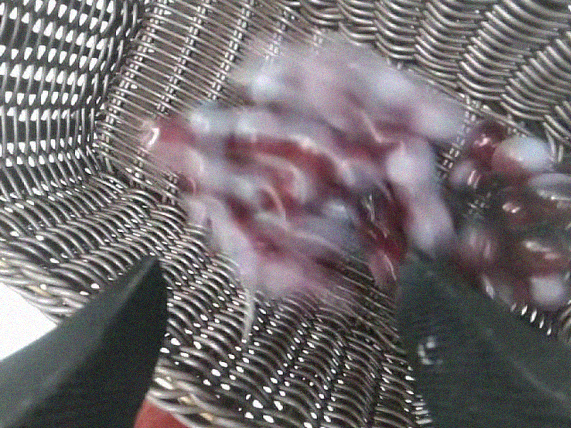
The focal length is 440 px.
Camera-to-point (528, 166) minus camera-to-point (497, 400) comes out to 14 cm.
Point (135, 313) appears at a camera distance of 10 cm.
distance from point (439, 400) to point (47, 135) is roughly 26 cm
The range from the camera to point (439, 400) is 10 cm.
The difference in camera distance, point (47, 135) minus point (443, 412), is 17 cm.
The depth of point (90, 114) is 28 cm.
